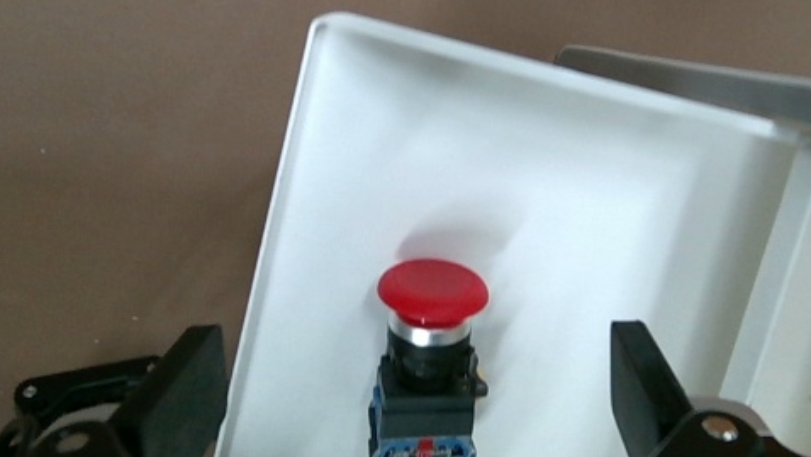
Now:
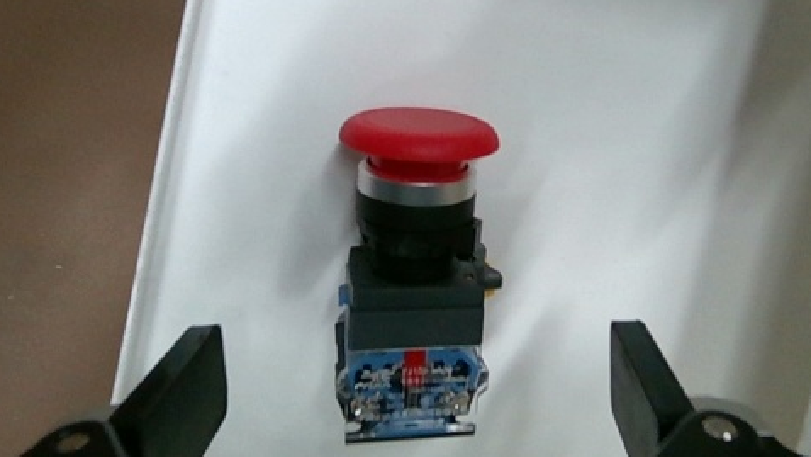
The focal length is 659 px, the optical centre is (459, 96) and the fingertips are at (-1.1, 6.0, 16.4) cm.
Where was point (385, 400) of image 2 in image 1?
out of view
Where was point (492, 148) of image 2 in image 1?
[483, 304]
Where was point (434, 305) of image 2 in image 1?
[440, 409]
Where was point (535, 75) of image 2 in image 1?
[518, 236]
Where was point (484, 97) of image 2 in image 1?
[481, 252]
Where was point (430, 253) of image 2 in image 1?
[438, 375]
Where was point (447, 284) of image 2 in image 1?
[449, 394]
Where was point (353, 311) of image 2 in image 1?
[384, 413]
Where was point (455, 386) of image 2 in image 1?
out of view
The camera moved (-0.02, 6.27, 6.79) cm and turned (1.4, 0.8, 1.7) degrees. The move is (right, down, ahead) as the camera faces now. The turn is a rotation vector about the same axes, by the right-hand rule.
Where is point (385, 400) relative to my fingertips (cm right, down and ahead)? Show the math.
Match in image 1: out of view, so can't triangulate
Depth by eye ≈ 15.6 cm
Right of the camera = (x - centre x) * depth / focal length = (385 - 459) * 15.6 / 659 = -1.8 cm
Down from the camera = (y - centre y) * depth / focal length = (400 - 96) * 15.6 / 659 = 7.2 cm
From the fingertips = (right, down, depth) - fingertips = (-1.8, 7.2, 15.6) - (-1.1, 6.0, 16.4) = (-0.7, 1.2, -0.8) cm
Between the fingers? maybe
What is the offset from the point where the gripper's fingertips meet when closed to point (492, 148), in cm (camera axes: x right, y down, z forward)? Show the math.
Match in image 1: (483, 304)
Lens distortion: small
Corrected for the turn = (483, 304) rotated by (-1.4, -0.8, -1.7) degrees = (480, 321)
Disparity in y = 321 - 148 = 173 px
Pixels from centre = 321 - 96 = 225 px
Depth = (focal length * move down - pixels from centre * move ahead) / disparity = (659 * 6.27 - 225 * 6.79) / 173 = (4131.93 - 1527.75) / 173 = 2604.18 / 173 = 15.1 cm
Right of the camera = (x - centre x) * depth / focal length = (492 - 459) * 15.1 / 659 = 0.8 cm
Down from the camera = (y - centre y) * depth / focal length = (148 - 96) * 15.1 / 659 = 1.2 cm
From the fingertips = (right, down, depth) - fingertips = (0.8, 1.2, 15.1) - (-1.1, 6.0, 16.4) = (1.9, -4.8, -1.3) cm
Between the fingers? no
